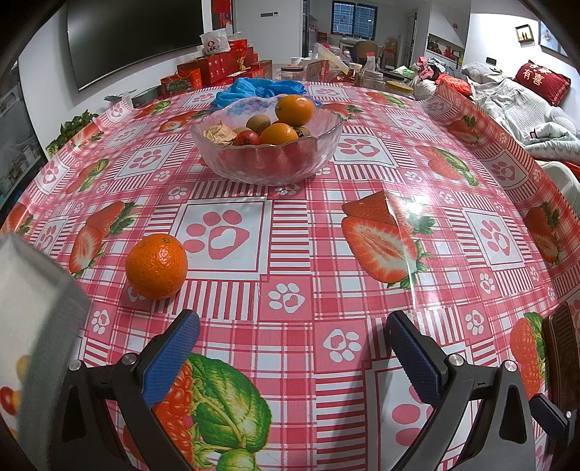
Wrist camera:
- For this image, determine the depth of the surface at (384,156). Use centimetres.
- 21.8 centimetres
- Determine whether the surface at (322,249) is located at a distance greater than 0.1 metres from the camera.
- yes
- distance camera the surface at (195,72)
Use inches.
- 50.9 inches
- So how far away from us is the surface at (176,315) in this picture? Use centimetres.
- 11.5 centimetres
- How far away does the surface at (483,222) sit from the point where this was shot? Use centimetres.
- 16.5 centimetres
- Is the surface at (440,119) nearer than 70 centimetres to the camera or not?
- yes
